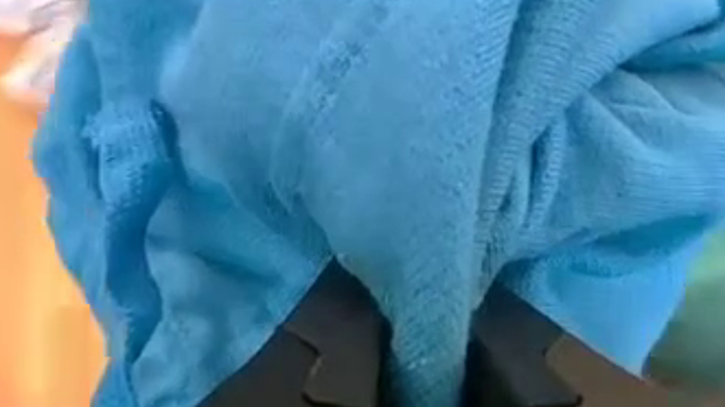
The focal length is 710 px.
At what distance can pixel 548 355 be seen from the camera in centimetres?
7.1

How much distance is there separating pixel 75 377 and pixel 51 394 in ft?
0.052

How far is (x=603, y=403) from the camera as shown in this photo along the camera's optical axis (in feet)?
0.204

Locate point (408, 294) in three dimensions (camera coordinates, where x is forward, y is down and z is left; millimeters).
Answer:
(82, 10, -5)

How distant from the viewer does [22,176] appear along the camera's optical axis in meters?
0.480

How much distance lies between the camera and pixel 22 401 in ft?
1.349

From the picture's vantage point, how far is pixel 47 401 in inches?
16.29

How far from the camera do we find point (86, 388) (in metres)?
0.421

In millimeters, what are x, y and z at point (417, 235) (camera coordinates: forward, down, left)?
(81, 3, -6)

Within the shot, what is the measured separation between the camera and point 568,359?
0.070 metres

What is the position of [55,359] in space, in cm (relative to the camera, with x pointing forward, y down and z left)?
(42.5, 9.4, 18.5)

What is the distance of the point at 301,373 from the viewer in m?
0.066

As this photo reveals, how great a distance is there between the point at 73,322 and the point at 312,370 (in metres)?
0.415

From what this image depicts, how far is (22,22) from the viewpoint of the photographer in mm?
517
